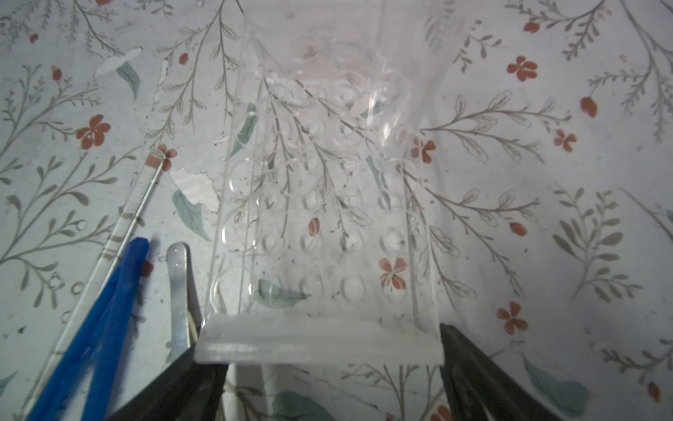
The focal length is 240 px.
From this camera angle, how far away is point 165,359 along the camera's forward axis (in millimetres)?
103

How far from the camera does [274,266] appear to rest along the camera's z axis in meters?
0.112

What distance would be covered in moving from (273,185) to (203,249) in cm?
4.4

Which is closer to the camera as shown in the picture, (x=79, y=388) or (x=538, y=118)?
(x=79, y=388)

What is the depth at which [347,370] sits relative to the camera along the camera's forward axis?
0.328 ft

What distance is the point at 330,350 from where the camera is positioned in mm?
101

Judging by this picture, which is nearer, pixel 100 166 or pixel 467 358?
pixel 467 358

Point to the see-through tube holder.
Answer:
(320,204)

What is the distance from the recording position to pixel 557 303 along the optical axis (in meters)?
0.105

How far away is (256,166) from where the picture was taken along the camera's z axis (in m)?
0.125

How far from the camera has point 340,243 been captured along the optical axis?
0.373ft

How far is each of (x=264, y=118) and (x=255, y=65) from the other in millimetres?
36

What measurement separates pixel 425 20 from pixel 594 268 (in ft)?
0.510

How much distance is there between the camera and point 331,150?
0.126 meters

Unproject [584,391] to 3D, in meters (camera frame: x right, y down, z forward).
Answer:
(0.103, 0.072, 0.096)

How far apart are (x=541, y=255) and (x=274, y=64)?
0.171 meters

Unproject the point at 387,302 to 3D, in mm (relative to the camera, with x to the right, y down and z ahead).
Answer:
(24, 41, 106)

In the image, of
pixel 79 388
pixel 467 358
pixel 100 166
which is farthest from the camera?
pixel 100 166
